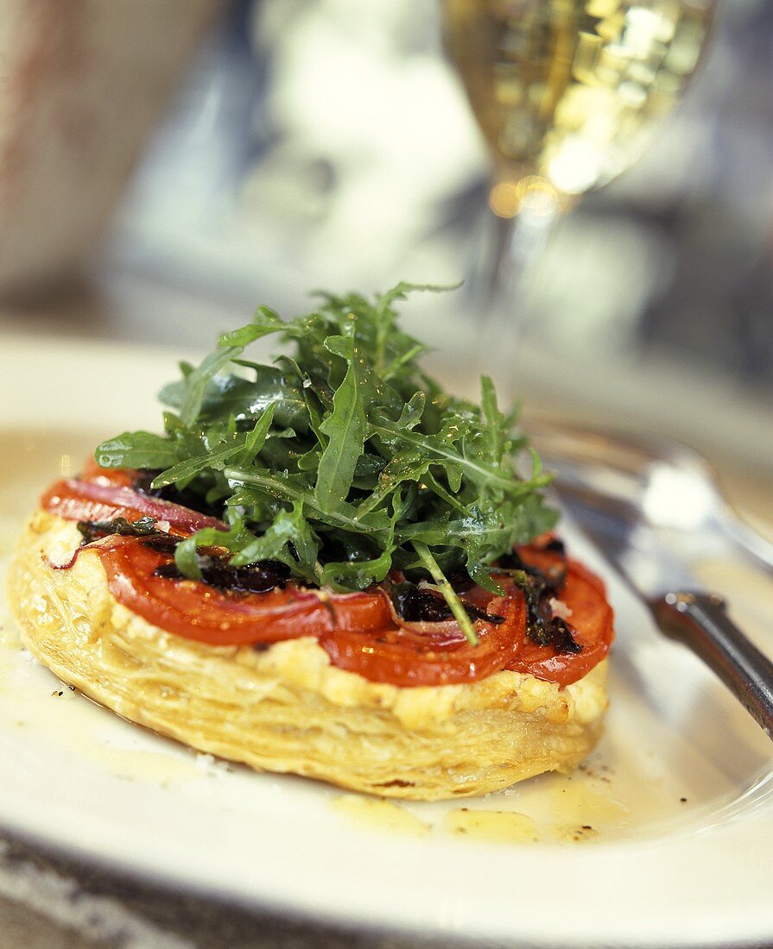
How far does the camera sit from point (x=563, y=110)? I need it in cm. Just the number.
42.0
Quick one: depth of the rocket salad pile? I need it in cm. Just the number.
29.6
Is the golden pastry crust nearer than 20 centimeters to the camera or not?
nope
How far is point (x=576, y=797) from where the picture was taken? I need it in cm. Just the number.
30.9
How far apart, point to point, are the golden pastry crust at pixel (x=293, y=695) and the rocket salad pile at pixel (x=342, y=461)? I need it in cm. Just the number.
4.7
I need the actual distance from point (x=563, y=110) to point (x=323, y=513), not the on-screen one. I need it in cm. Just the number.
17.9
